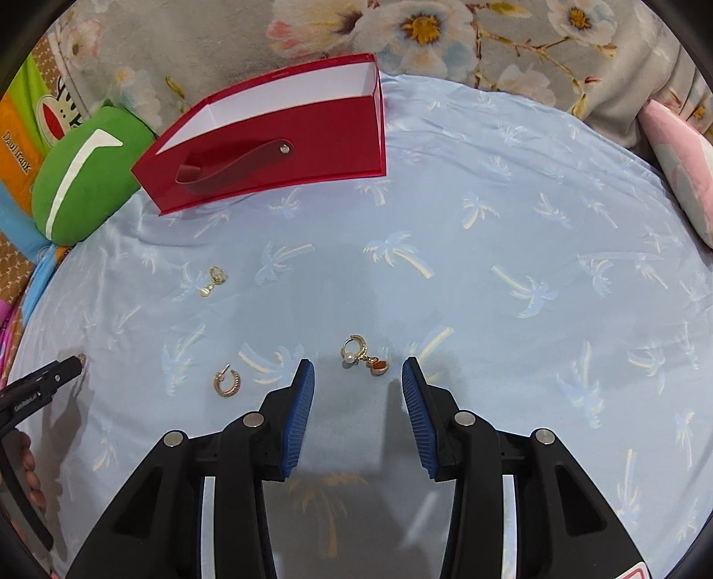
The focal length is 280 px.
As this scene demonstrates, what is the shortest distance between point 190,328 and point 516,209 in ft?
0.97

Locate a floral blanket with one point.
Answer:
(445, 35)

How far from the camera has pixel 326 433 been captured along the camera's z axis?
0.13 meters

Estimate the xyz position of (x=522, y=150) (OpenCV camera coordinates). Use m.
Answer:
(0.222, -0.203, 0.287)

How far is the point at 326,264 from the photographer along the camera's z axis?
0.20m

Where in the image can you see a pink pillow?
[682,177]

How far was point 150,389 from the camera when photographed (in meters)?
0.15

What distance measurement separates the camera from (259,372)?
0.15m

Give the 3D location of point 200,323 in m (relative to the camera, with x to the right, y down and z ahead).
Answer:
(-0.117, 0.018, 0.181)

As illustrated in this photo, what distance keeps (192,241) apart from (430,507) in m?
0.30

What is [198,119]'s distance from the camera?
1.185ft

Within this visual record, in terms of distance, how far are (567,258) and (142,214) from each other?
0.55 m

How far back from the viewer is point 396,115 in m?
0.34

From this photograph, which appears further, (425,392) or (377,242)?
(377,242)

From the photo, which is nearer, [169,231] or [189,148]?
[189,148]

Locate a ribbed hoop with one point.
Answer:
[227,382]

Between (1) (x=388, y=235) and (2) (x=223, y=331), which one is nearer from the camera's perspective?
(2) (x=223, y=331)

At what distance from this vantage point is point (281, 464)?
0.07 m

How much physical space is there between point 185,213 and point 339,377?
30.4 centimetres

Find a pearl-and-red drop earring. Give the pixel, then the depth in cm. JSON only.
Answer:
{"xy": [363, 356], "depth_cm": 15.3}

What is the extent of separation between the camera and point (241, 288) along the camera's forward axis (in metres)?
0.20

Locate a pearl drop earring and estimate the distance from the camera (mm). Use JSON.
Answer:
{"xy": [212, 280], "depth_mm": 208}

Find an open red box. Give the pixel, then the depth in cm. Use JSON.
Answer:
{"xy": [267, 147], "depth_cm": 23.8}
